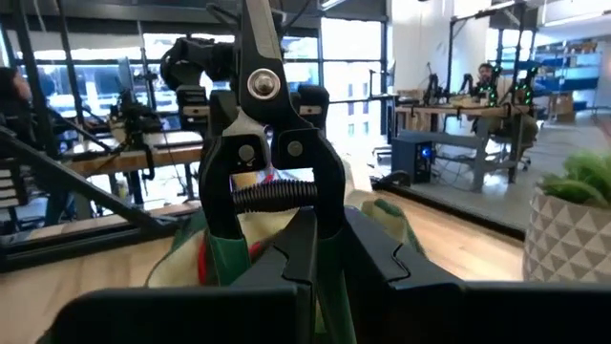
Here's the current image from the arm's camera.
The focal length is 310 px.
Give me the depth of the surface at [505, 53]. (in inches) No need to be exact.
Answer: 156
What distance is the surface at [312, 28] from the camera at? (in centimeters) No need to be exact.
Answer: 486
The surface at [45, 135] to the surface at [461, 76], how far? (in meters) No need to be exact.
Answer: 4.43
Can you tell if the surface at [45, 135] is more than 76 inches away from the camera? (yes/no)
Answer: No
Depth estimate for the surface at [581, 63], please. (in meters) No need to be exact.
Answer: 4.03
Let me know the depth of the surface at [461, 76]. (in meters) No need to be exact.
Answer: 4.15
